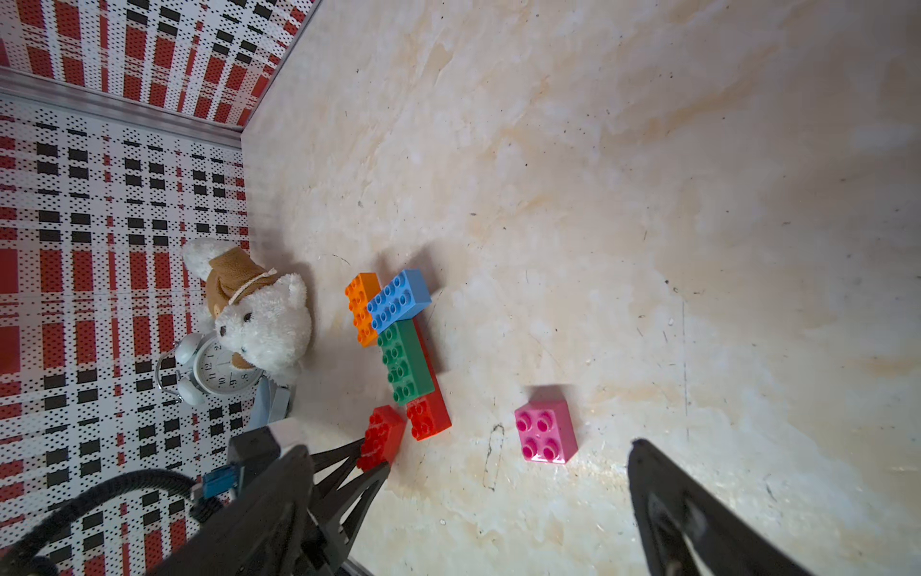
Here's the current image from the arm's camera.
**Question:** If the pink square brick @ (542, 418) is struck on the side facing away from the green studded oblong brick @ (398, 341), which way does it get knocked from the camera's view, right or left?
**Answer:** Left.

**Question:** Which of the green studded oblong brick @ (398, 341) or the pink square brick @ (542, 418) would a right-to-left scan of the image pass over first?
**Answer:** The pink square brick.

